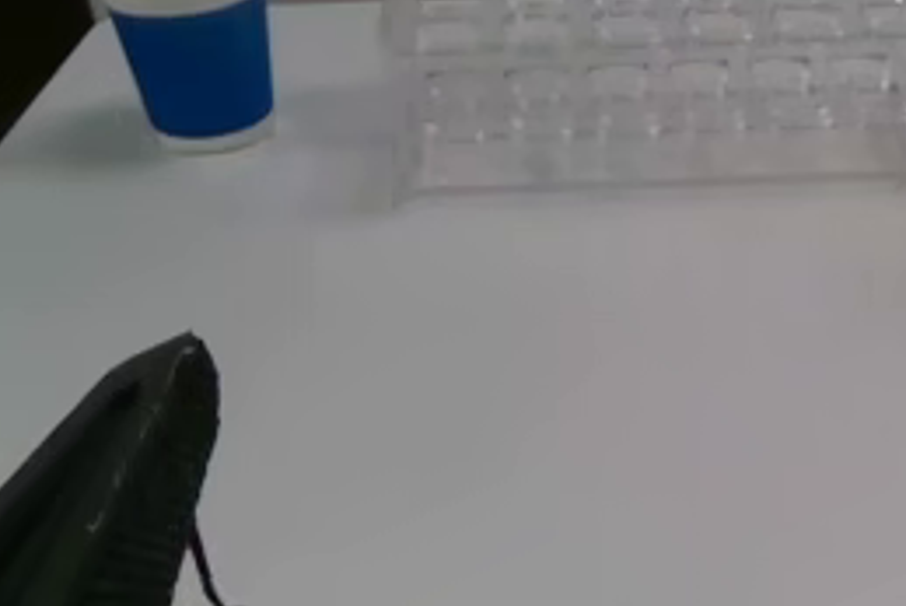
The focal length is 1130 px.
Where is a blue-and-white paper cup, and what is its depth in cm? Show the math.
Pixel: (183, 1)
Edge pixels: (120, 34), (267, 27)
Size in the image = √((267 - 120)² + (34 - 27)²) = 147 px
Actual size ≈ 6.3 cm
Distance = focal length × actual size / size in the image = 1130 × 6.3 / 147 = 48.4 cm
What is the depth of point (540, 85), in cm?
47.0
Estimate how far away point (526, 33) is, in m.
0.471
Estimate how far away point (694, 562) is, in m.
0.327
